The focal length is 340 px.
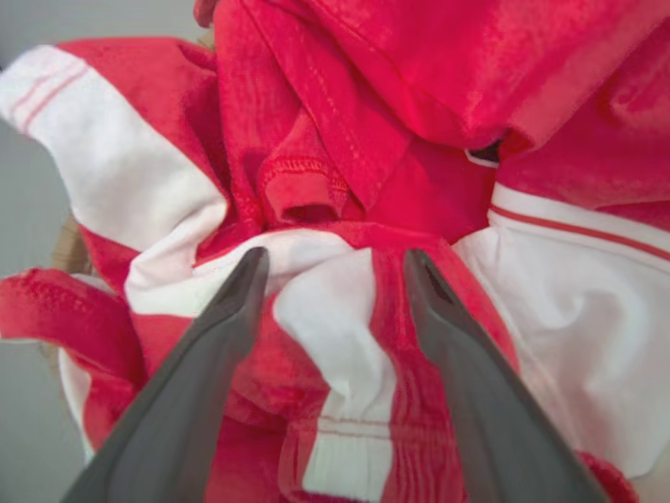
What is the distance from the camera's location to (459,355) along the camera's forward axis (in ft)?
0.24

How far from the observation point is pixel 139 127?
9.1cm

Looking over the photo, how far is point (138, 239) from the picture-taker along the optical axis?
0.355 ft

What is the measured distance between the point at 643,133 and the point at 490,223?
6.4 centimetres

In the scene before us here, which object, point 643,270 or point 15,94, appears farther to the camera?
point 643,270

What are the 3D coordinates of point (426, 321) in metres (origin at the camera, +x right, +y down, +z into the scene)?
(0.023, 0.017, 0.085)

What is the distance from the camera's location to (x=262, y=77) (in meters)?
0.12

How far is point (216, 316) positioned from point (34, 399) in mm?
310

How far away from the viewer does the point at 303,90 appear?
4.94 inches

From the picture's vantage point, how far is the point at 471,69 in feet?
0.41

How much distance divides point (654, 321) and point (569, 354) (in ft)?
0.12

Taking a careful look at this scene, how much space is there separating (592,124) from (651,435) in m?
0.12

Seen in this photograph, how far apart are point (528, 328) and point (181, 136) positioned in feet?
0.55

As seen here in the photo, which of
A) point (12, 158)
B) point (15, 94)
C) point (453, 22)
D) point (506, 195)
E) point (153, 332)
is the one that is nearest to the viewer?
point (15, 94)

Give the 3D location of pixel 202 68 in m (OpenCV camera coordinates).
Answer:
(-0.042, -0.059, 0.106)

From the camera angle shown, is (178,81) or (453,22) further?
(453,22)

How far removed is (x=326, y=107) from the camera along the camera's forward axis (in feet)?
0.44

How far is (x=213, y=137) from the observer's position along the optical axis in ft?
0.37

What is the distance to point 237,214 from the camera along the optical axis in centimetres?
12.2

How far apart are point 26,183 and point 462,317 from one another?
0.36 m

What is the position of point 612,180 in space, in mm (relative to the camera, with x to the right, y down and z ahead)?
(108, -28, 131)

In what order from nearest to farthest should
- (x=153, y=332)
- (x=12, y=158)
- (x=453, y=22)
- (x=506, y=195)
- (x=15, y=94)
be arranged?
(x=15, y=94) → (x=153, y=332) → (x=453, y=22) → (x=506, y=195) → (x=12, y=158)
